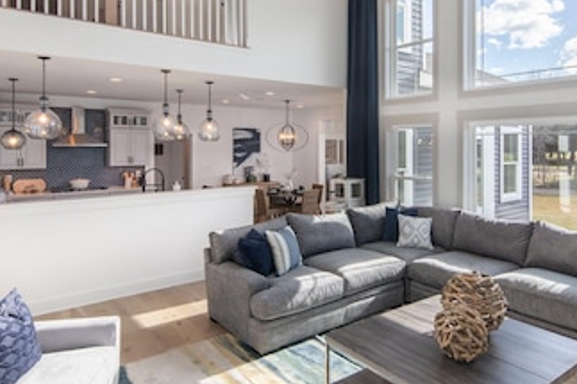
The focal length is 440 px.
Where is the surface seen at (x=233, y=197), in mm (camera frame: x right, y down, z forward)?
(-664, 23, 5770)

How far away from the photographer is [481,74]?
501 centimetres

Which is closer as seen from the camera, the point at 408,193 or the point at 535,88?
the point at 535,88

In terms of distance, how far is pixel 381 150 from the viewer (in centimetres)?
628

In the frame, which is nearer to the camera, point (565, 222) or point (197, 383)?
point (197, 383)

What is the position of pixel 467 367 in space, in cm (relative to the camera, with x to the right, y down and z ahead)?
(97, 92, 241)

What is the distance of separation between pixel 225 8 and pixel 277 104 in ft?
10.8

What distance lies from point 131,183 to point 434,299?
6.46m

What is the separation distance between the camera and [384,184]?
6308 millimetres

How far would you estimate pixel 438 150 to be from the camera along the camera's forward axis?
545 cm

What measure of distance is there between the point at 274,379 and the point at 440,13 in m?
4.53

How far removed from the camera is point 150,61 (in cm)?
474

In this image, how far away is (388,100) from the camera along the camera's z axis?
611 cm

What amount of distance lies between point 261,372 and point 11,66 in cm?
413

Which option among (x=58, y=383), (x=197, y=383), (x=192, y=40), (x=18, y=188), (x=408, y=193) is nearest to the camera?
(x=58, y=383)

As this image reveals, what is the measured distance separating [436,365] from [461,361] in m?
0.14

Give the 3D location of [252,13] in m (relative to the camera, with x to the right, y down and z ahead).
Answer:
(-0.43, -2.32, 5.51)

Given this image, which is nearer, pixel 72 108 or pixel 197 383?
pixel 197 383

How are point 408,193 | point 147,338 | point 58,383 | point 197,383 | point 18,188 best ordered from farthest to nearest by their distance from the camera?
point 18,188, point 408,193, point 147,338, point 197,383, point 58,383

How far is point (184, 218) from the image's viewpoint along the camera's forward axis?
215 inches

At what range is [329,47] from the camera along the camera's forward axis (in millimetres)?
6324

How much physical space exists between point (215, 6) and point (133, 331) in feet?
12.8

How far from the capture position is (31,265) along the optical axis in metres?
4.63
